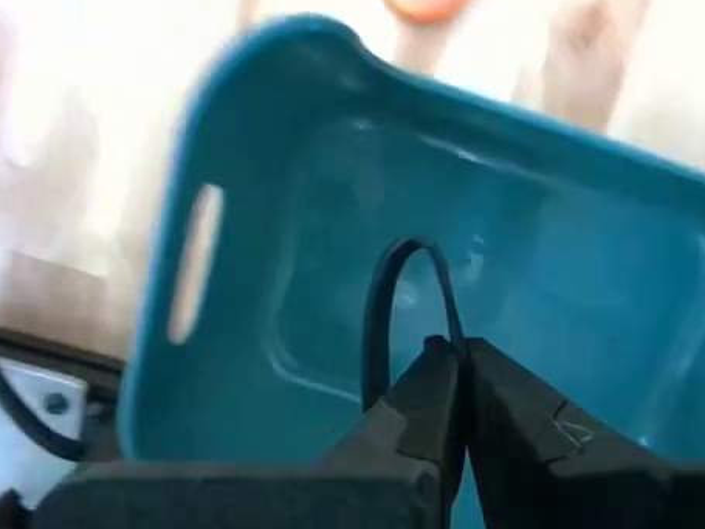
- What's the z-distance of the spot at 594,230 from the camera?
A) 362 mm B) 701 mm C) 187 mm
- C
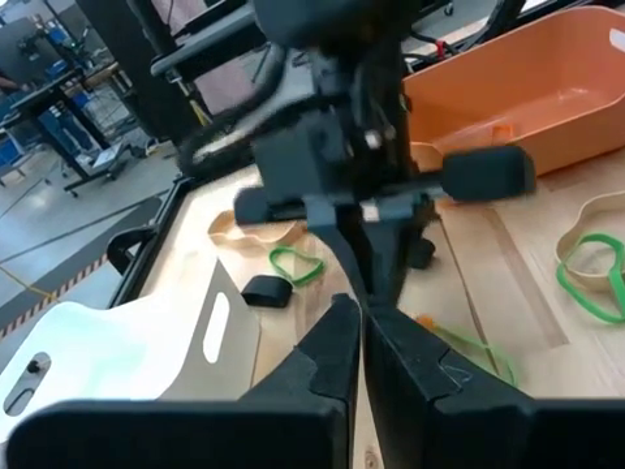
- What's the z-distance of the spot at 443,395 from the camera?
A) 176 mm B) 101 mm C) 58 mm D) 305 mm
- C
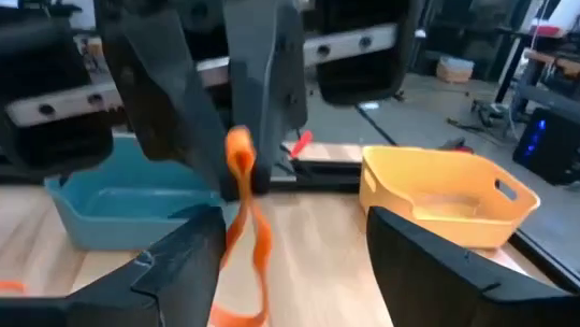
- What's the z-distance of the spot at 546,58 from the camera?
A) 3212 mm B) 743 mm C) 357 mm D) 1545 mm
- A
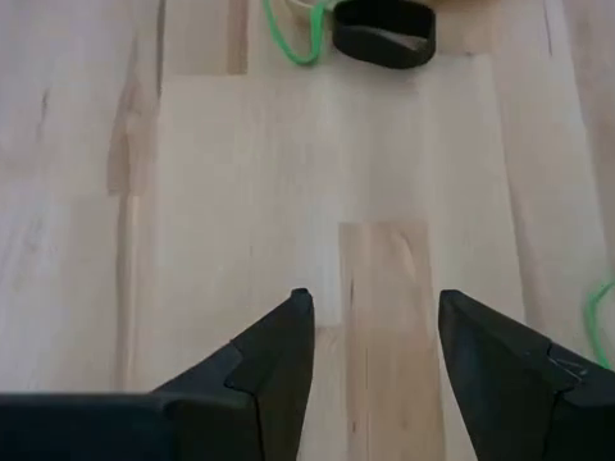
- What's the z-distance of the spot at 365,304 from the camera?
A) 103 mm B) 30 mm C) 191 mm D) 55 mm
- C
